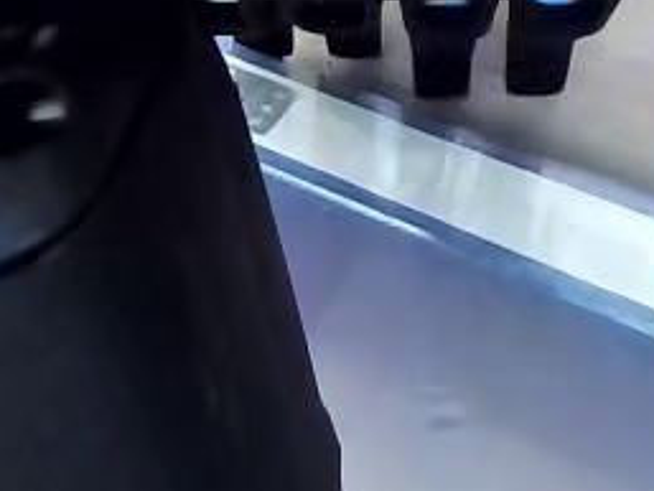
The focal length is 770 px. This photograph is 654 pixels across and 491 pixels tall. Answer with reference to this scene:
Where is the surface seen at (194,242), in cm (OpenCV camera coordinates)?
(-1.0, 0.0, 5.9)

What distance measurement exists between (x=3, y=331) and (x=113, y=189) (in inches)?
0.44

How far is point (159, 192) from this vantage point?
0.180 ft

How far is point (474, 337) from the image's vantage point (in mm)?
227

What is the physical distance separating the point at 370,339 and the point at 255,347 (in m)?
0.172

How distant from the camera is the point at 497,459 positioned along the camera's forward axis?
251 mm

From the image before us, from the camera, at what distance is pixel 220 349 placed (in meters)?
0.061

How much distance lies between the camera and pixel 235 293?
2.52 inches

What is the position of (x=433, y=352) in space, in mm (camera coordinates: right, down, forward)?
(32, 32, 235)

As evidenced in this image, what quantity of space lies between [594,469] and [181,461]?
0.682ft

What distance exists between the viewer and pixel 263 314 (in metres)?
0.068

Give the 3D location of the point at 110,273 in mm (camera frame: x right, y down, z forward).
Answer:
(-14, 2, 52)

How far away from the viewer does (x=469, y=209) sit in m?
0.167

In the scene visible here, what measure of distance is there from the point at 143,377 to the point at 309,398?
0.082 ft

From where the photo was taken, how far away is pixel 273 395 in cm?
6.8

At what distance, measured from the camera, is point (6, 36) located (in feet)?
0.163
